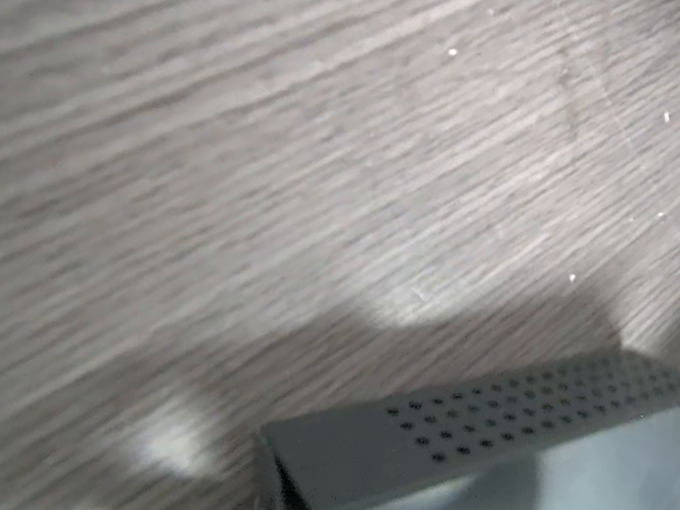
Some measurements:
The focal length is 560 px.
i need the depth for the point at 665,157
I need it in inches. about 5.1in
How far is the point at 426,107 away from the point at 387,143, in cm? about 1.0cm
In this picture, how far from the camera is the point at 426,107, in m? about 0.096m
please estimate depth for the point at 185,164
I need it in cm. about 8.2cm
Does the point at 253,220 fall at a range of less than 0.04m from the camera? no
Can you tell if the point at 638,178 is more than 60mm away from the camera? yes
